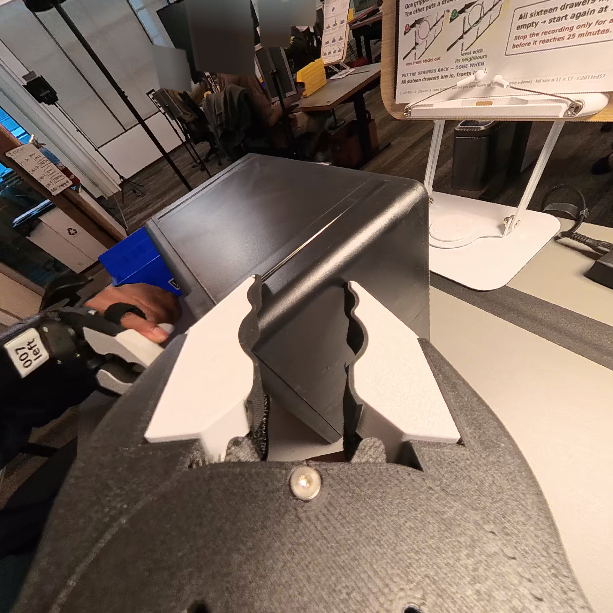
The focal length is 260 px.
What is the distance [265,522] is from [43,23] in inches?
312.32

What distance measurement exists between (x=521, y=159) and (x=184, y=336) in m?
2.254

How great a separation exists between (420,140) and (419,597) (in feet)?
9.989

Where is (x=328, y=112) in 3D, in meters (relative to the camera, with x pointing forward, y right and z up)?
(2.299, 0.198, 1.737)

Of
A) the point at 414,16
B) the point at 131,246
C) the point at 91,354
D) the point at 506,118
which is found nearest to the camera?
the point at 91,354

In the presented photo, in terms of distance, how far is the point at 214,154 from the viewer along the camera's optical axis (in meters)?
4.779

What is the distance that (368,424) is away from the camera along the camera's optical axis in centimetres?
7.1

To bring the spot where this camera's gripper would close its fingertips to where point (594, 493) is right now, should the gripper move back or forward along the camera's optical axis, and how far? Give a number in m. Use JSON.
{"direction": "forward", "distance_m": 0.046}

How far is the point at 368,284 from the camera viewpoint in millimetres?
170

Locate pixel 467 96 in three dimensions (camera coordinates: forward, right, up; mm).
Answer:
(314, 196, 256)

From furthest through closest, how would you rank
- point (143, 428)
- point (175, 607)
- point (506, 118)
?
point (506, 118), point (143, 428), point (175, 607)

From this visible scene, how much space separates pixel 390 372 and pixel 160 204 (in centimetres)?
493.2

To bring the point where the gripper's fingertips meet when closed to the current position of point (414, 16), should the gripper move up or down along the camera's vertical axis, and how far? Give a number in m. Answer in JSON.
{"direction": "up", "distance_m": 0.340}

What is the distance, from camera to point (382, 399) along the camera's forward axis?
7.2 cm

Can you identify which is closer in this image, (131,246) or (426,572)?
(426,572)

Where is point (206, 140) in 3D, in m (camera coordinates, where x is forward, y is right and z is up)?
(3.958, -1.540, 2.562)

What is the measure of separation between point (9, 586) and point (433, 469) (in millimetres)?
578

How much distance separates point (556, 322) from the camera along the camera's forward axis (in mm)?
282

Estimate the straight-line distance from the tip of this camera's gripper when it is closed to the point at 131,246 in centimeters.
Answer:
68.7

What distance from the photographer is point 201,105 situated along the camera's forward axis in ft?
10.469

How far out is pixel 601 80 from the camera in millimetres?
225

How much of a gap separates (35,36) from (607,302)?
313.28 inches

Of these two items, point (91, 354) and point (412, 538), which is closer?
point (412, 538)

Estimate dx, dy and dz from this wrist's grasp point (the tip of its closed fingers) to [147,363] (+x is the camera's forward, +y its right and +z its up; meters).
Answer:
(0.074, -0.139, -0.065)

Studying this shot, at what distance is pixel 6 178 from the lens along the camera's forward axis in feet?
12.723

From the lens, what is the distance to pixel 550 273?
0.317 metres

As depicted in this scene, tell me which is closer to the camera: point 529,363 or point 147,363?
point 147,363
